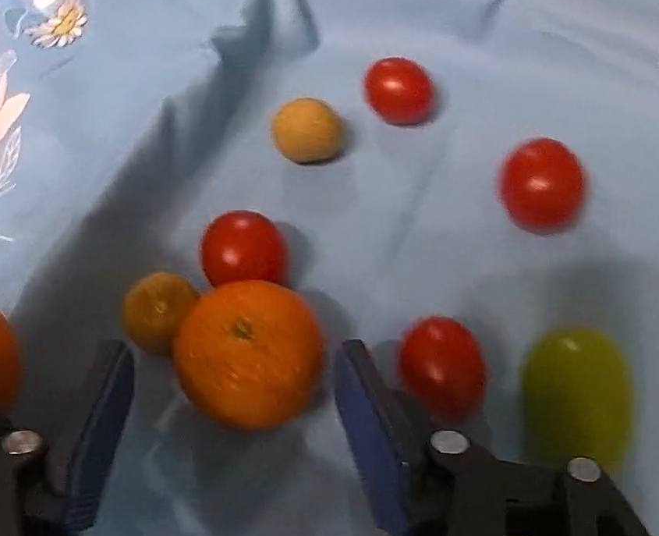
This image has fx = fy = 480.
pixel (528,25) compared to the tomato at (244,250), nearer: tomato at (244,250)
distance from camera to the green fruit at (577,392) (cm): 11
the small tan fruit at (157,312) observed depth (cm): 14
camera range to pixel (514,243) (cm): 16
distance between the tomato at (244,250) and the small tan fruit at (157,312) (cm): 3
